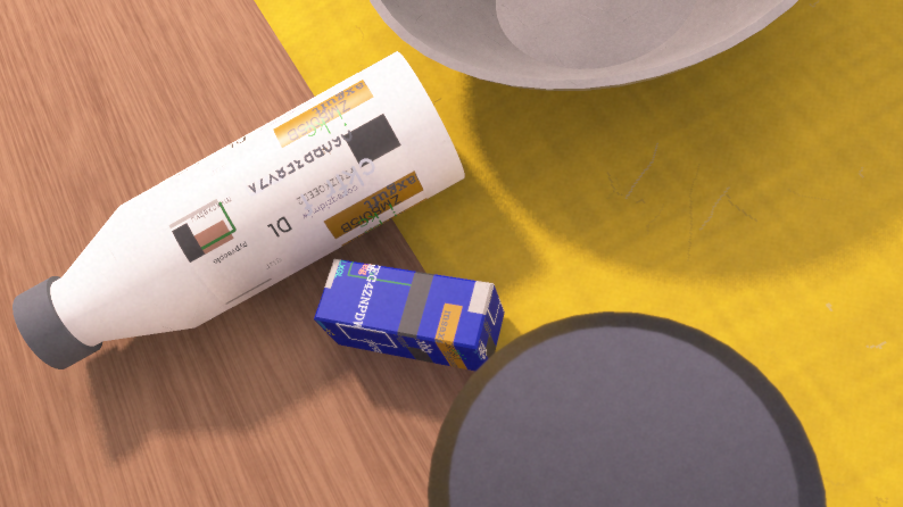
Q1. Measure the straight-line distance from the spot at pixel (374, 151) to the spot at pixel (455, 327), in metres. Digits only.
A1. 0.06

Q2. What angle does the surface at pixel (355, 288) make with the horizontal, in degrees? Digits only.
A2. 0

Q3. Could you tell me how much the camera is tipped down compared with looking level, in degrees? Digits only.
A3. 61

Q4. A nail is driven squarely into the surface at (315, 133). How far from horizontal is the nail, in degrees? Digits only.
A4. 84

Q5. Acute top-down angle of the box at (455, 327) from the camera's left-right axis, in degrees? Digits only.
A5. 15

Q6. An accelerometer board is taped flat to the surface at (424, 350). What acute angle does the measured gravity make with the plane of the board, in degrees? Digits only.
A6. 0

